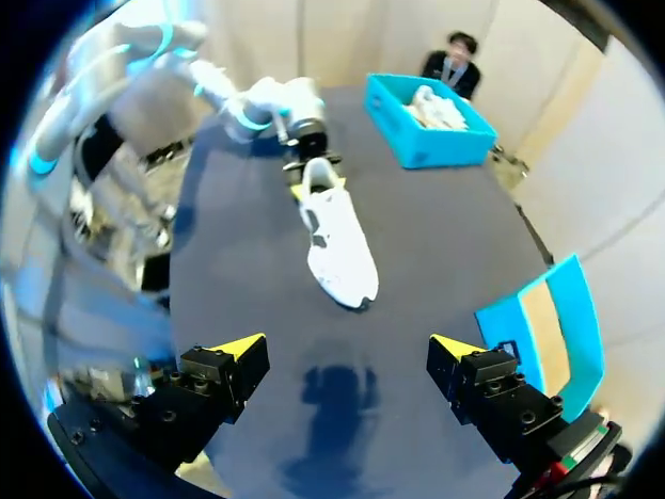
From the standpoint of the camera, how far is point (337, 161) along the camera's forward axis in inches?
19.30

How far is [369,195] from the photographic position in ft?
1.71

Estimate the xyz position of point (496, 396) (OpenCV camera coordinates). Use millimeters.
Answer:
(56, 51, 50)

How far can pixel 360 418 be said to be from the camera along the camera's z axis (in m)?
0.32

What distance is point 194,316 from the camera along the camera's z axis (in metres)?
0.40

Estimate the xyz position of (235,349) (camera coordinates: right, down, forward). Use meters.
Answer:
(-0.041, 0.041, 0.081)

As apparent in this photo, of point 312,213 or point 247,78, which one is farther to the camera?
point 247,78

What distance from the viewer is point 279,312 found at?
40.7cm

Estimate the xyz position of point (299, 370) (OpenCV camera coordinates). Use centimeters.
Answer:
(-6.3, 21.7, 36.0)

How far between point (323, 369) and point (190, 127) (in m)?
2.43

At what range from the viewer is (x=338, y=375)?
1.167 ft

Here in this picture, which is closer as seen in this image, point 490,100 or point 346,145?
point 346,145

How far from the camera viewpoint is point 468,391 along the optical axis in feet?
0.21

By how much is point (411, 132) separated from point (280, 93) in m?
0.34

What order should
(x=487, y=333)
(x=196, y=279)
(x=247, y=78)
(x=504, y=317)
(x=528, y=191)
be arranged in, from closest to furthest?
(x=504, y=317)
(x=487, y=333)
(x=196, y=279)
(x=528, y=191)
(x=247, y=78)

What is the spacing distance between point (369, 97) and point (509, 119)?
1.90 meters

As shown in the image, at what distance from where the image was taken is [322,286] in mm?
408

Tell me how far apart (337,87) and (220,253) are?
82.6 centimetres

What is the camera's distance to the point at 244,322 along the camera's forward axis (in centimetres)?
39.7

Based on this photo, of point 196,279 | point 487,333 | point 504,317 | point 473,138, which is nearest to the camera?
point 504,317

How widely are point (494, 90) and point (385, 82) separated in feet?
5.37

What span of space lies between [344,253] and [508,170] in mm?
2428

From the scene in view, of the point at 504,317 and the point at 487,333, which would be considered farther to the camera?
the point at 487,333
